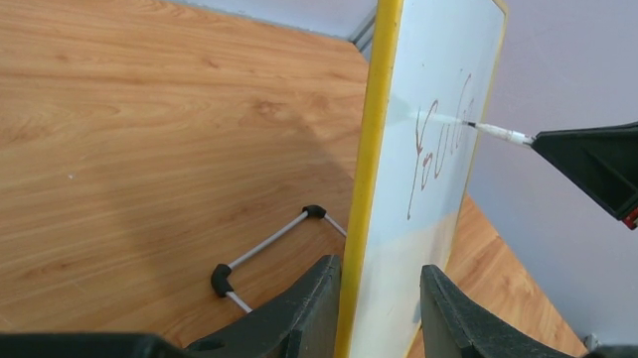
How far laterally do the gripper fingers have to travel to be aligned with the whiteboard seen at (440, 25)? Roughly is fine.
About 2 centimeters right, I think.
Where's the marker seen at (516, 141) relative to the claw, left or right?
Should be right.
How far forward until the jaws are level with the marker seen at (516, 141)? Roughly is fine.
18 centimeters.
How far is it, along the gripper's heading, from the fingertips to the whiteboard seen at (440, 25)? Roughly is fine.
That'd be 7 centimeters.
